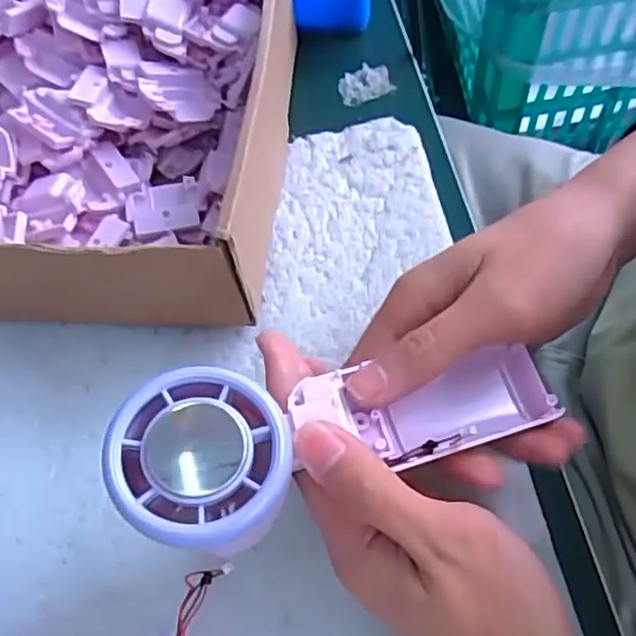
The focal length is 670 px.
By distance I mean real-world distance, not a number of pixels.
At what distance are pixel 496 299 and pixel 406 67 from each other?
8.43 inches

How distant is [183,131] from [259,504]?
0.220 meters

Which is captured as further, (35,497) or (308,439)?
(35,497)

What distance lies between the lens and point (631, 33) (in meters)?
0.556

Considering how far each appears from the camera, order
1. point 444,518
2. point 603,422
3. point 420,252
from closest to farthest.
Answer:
point 444,518, point 420,252, point 603,422

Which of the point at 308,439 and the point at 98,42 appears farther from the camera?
the point at 98,42

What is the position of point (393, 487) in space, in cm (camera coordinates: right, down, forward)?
(2.6, 5.7, 21.3)

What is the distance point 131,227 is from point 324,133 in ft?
0.381

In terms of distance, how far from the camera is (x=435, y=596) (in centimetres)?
20.5

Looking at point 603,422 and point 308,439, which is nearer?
point 308,439

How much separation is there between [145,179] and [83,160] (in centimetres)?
3.0

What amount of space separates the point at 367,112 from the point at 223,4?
3.54 inches

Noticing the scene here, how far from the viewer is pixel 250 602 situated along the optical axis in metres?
0.282

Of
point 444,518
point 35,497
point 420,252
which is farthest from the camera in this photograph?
point 420,252

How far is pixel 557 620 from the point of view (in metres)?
0.208

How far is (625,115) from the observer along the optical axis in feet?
2.282

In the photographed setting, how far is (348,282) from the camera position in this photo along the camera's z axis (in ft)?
1.113

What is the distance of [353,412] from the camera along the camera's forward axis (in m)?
0.242

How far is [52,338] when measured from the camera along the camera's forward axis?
34.0cm

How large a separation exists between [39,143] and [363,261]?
160mm

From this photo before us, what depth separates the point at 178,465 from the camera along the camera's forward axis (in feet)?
0.669

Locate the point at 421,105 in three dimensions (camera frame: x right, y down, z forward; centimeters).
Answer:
(6.2, -11.8, 38.9)

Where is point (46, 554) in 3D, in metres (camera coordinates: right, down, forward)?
(-0.115, 0.105, 0.298)
